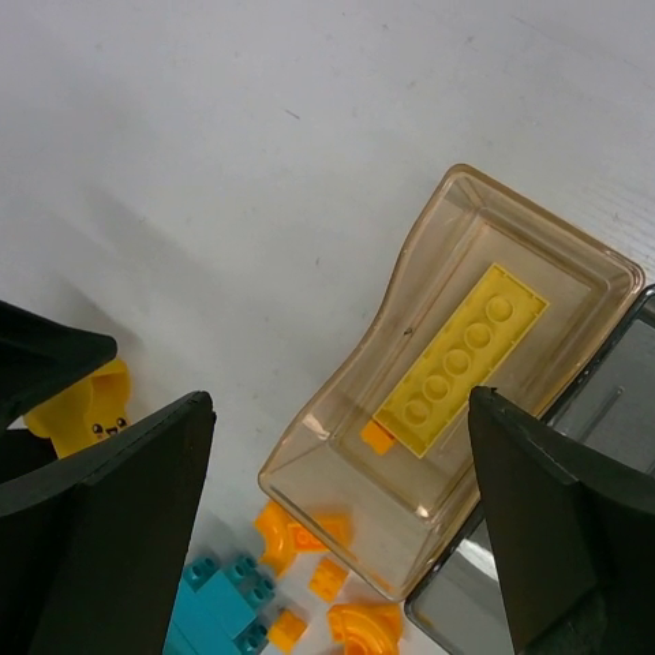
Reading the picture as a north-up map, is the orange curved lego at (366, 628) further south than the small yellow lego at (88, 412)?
yes

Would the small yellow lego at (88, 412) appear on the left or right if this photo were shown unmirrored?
left

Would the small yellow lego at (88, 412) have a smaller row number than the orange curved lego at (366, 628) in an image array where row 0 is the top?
yes

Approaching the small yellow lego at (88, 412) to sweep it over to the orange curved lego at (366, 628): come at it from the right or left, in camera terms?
left

